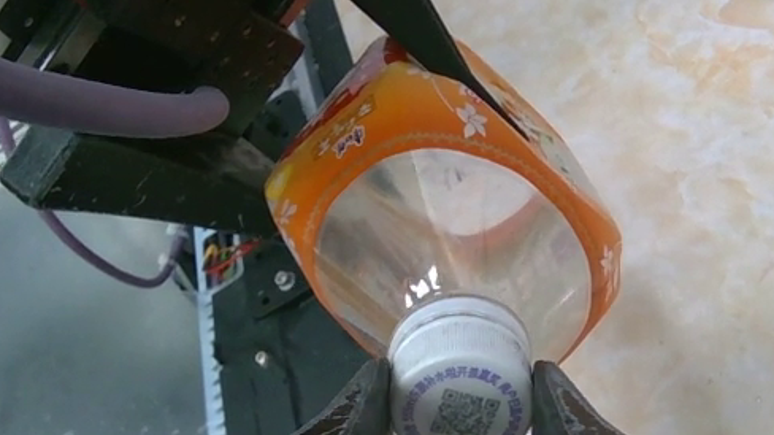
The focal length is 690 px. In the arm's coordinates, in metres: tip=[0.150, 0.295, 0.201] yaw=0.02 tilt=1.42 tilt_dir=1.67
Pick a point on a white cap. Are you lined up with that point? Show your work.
White cap: at (457, 342)
Going straight down, the gripper lands at: (465, 378)
Gap right in the picture ≈ 0.006 m
Gap up in the picture ≈ 0.000 m
Picture right, in the arm's axes = (cos(yaw), sin(yaw)) = (cos(0.02), sin(0.02)) = (1.000, 0.020)
Picture up, in the arm's axes = (-sin(yaw), cos(yaw)) = (-0.020, 1.000)
Move = gap right * picture right + gap up * picture up = 0.006 * (1.000, 0.020) + 0.000 * (-0.020, 1.000) = (0.006, 0.000) m
New position = tip + move = (0.150, 0.295) + (0.006, 0.000) = (0.156, 0.295) m
Distance to move = sqrt(0.006^2 + 0.000^2) = 0.006 m
Lined up (within 0.02 m)? 0.006 < 0.02, so yes
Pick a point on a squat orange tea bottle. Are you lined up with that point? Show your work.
Squat orange tea bottle: at (448, 227)
Going straight down, the gripper lands at: (465, 378)
Gap right in the picture ≈ -0.004 m
Gap up in the picture ≈ 0.039 m
Picture right, in the arm's axes = (cos(yaw), sin(yaw)) = (cos(0.02), sin(0.02)) = (1.000, 0.020)
Picture up, in the arm's axes = (-sin(yaw), cos(yaw)) = (-0.020, 1.000)
Move = gap right * picture right + gap up * picture up = -0.004 * (1.000, 0.020) + 0.039 * (-0.020, 1.000) = (-0.005, 0.039) m
New position = tip + move = (0.150, 0.295) + (-0.005, 0.039) = (0.145, 0.334) m
Distance to move = sqrt((-0.005)^2 + 0.039^2) = 0.039 m
Lined up (within 0.02 m)? 0.039 >= 0.02, so no
